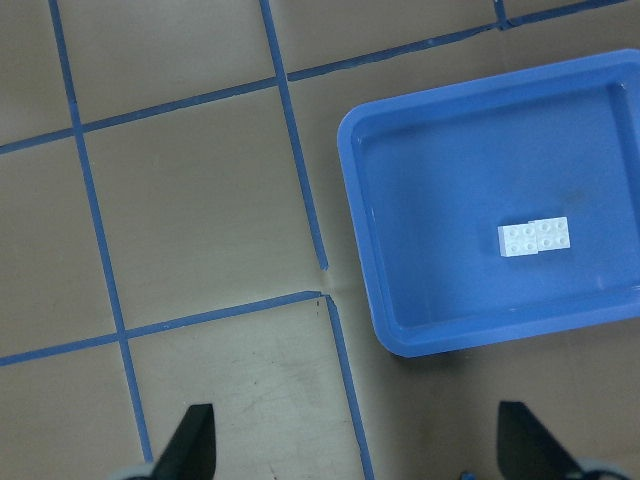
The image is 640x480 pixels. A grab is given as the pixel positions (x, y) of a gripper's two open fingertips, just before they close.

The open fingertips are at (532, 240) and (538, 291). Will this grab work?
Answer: No

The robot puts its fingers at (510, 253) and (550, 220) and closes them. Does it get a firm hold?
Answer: No

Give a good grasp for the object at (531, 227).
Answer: [[525, 212], [534, 262]]

